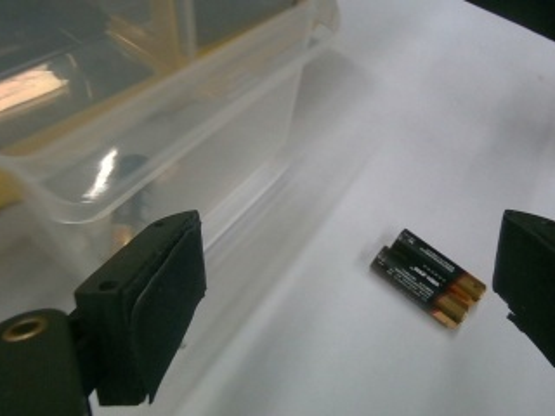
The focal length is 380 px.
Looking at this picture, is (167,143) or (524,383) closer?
(167,143)

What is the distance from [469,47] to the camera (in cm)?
32.6

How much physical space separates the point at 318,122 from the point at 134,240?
0.185 metres

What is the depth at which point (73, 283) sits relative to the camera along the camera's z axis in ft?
0.552

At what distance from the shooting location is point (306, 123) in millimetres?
245

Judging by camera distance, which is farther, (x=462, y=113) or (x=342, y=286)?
(x=462, y=113)

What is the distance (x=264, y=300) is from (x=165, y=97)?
10.8 centimetres

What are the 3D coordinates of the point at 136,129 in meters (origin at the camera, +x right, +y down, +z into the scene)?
(-0.032, -0.018, 0.089)

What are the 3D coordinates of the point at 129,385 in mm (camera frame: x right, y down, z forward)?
(-26, 31, 68)

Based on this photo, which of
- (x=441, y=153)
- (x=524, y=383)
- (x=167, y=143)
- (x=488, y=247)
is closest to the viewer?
(x=167, y=143)

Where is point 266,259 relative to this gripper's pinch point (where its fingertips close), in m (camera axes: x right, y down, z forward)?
(-0.025, 0.017, 0.074)

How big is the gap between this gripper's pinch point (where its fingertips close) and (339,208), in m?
0.098

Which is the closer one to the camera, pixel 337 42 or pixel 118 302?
pixel 118 302

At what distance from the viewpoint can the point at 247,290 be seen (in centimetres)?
17.5

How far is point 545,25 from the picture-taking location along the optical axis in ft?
1.254

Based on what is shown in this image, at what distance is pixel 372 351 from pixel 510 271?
0.097 meters

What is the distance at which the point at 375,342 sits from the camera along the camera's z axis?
168 mm

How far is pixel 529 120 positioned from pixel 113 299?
0.319m

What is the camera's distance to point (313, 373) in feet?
0.517

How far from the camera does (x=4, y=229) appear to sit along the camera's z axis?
181 millimetres

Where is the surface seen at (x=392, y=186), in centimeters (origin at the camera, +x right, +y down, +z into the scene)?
(7.0, -1.3, 22.3)

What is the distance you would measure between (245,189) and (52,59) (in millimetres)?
142

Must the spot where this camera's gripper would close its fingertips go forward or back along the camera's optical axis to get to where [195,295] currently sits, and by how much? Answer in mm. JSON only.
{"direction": "back", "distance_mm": 23}

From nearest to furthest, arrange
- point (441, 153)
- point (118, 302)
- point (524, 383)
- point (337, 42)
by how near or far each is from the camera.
point (118, 302) → point (524, 383) → point (441, 153) → point (337, 42)

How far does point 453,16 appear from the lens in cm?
35.7

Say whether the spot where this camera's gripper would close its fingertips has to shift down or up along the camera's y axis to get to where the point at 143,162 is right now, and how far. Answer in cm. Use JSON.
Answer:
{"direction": "up", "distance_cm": 1.9}

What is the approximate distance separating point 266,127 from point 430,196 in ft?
0.363
